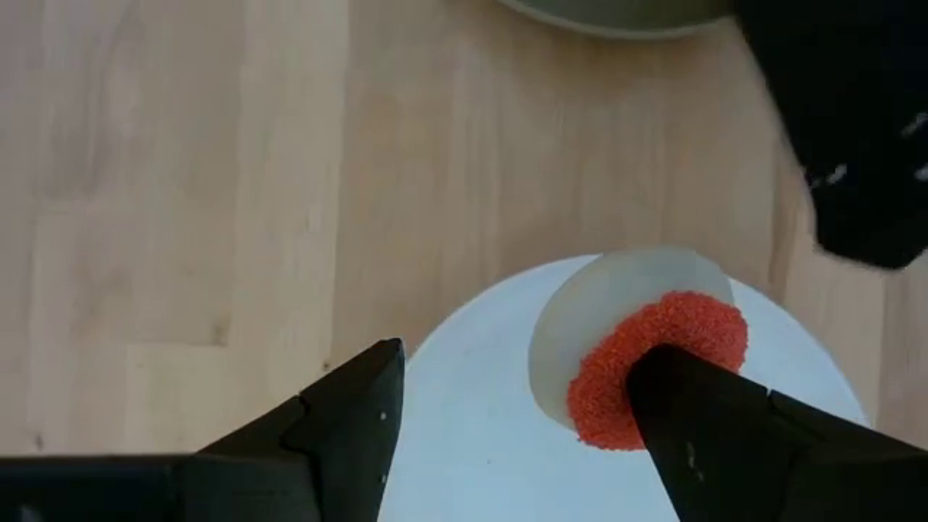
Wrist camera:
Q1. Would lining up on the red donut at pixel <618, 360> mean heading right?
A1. Yes.

